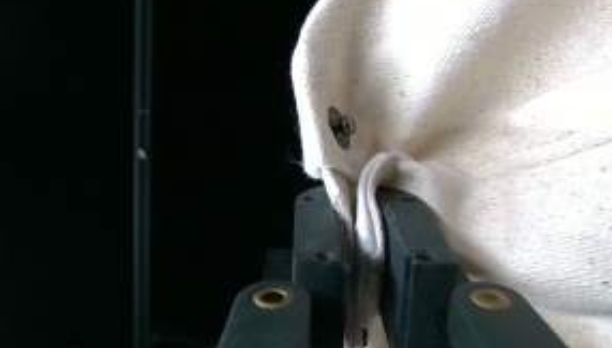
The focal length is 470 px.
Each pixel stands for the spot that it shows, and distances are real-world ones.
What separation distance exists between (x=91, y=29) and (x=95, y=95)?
15.6 centimetres

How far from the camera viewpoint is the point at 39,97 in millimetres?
1137

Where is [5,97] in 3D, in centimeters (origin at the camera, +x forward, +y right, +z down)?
(111.6, -70.8, -17.9)

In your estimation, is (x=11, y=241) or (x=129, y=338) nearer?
(x=11, y=241)

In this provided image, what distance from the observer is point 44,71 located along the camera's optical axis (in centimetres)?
112.7

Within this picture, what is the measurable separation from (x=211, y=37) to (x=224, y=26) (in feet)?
0.144

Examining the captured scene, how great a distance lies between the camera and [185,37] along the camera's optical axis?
3.954 ft

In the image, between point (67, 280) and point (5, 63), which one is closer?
point (5, 63)

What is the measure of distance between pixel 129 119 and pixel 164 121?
8.4 cm

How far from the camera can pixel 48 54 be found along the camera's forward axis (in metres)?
1.120

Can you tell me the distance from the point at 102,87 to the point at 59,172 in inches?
9.62

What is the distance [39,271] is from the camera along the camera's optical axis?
1227 millimetres

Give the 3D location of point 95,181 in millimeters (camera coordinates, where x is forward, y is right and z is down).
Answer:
(1216, -543, 20)

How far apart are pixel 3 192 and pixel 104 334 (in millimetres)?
470

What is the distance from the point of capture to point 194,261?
4.415ft

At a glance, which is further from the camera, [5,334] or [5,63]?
[5,334]

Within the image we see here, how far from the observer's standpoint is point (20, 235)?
3.916 ft

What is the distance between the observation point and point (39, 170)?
117.4 centimetres

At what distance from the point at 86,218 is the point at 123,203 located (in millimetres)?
100

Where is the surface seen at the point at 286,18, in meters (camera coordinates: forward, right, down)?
(1.279, -0.051, -0.418)

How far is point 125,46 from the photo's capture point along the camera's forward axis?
45.70 inches
